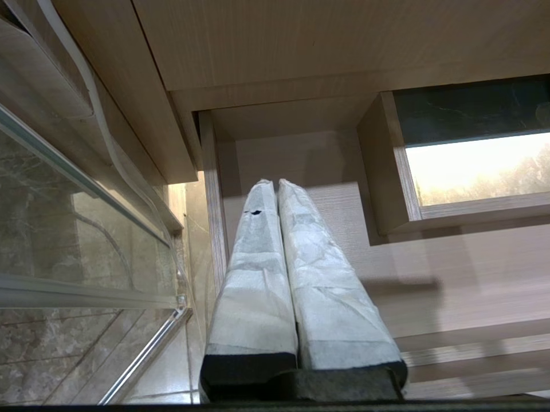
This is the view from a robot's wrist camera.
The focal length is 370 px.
Input: Quick one: depth of the spot at pixel (424,335), in cm? A rough figure will do.
Output: Roughly 57 cm.
Input: In this picture, how far from the camera is the spot at pixel (478,210), in cm? A rough figure will do.
Output: Roughly 53 cm.
Input: Need depth of the spot at pixel (309,59) from the camera. In cm, please. A rough figure will do.
Output: Roughly 39 cm.
Input: How much is the distance from the spot at pixel (207,281) to the spot at pixel (444,71), in cm? A rough figure will do.
Output: Roughly 59 cm.
